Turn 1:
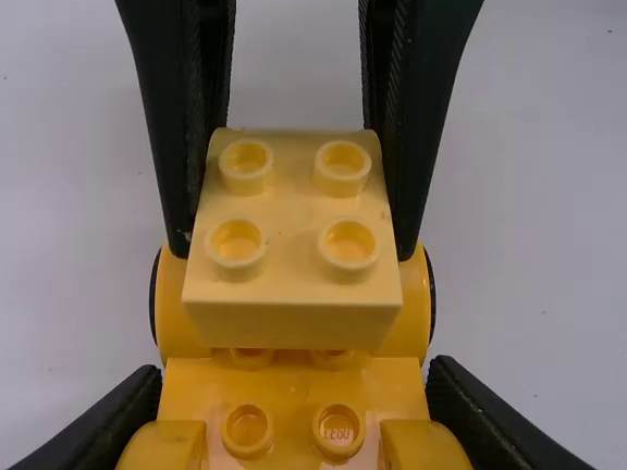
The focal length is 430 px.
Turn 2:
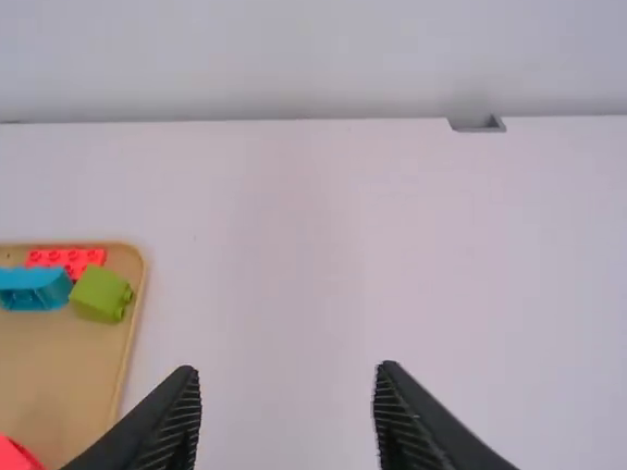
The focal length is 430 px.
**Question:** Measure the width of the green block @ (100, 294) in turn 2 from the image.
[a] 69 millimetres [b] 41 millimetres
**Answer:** [b]

